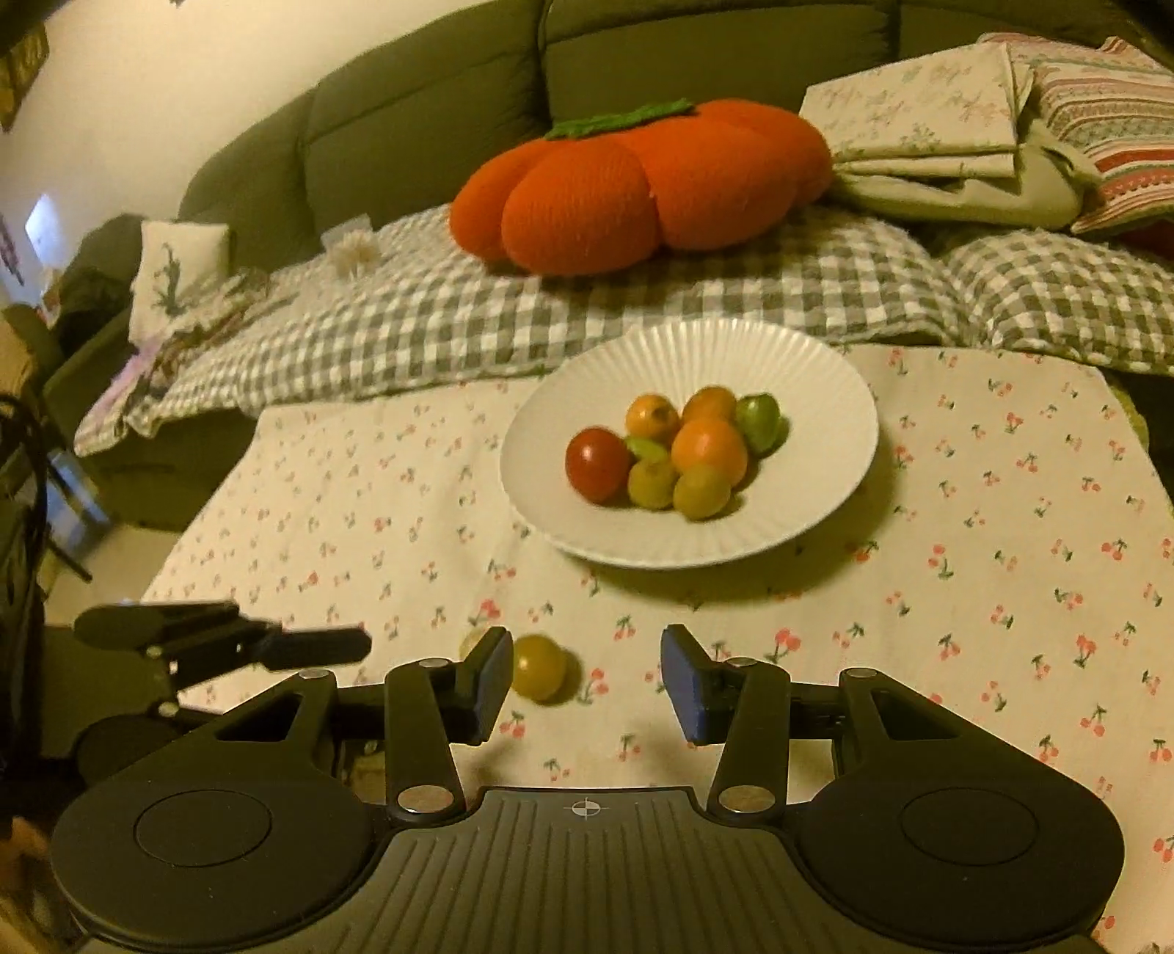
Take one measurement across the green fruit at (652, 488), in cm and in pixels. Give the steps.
Real span ≈ 2.5 cm
Endpoints: (652, 460), (652, 509)
Span in the image = 509 − 460 = 49 px
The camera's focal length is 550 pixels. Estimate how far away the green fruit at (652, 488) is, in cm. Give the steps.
Depth = focal length × real span ÷ span in the image = 550 × 2.5 ÷ 49 = 28.1 cm
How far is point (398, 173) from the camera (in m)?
0.86
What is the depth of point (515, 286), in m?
0.45
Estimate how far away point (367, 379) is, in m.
0.49
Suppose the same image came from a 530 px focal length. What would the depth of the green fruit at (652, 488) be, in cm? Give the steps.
Depth = focal length × real span ÷ span in the image = 530 × 2.5 ÷ 49 = 27.0 cm
